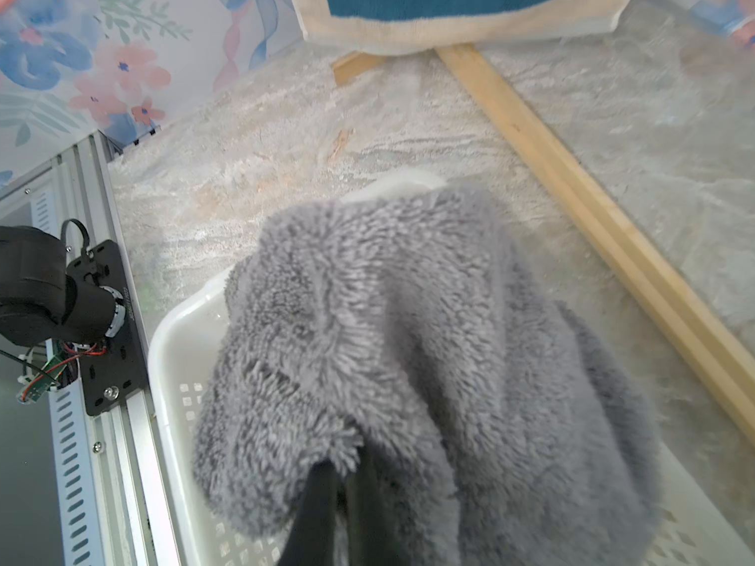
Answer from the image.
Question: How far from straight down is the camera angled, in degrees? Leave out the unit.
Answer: 20

